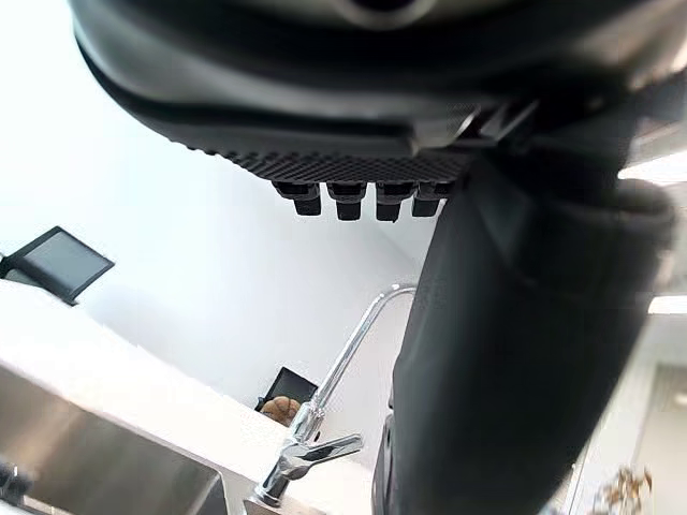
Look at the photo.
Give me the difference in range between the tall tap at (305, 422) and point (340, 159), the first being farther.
About 16.5 in

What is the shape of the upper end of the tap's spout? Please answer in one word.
Curved

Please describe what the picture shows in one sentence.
The picture shows dark robotic gripper parts in the foreground, with a metal sink, a tap and a few dark-framed objects on the counter beyond.

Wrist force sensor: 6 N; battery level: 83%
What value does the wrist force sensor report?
The wrist force sensor reports 6 N.

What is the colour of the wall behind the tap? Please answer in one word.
White

